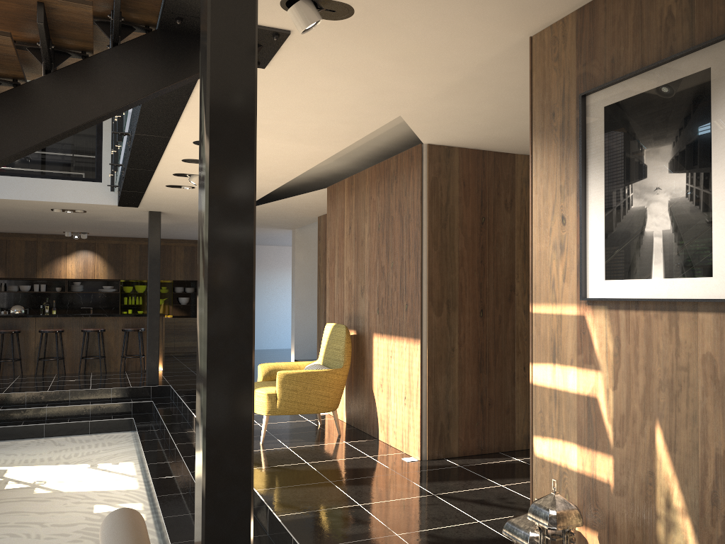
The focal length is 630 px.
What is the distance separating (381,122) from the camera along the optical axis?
472 centimetres

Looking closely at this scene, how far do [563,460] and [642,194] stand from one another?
125cm

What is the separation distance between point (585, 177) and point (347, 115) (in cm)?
222

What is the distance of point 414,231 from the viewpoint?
5442 mm

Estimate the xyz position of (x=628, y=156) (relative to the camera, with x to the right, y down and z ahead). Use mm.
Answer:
(1071, -501, 2530)

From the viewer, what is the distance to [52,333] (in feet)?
36.0

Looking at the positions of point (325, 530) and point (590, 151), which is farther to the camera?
point (325, 530)

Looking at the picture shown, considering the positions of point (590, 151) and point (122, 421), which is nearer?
point (590, 151)

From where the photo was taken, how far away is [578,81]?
284 cm

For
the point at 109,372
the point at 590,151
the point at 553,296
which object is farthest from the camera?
the point at 109,372

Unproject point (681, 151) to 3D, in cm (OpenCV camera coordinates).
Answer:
(117, -47, 230)

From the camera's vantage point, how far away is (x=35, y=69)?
322 cm

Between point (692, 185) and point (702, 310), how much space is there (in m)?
0.45

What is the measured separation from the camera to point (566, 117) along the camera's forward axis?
291cm

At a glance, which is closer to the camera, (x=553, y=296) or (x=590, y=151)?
(x=590, y=151)

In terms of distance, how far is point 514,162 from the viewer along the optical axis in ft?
18.8

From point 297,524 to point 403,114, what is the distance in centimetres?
285

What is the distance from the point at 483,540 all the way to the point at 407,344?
2181mm

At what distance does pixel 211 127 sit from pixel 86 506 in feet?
15.9

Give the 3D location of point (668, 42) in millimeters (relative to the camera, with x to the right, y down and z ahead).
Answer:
(1164, -903, 2387)

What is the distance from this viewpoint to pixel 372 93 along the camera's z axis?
4.06 metres

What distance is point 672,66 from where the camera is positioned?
2339 millimetres

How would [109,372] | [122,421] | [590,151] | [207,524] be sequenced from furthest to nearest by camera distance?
[109,372]
[122,421]
[590,151]
[207,524]
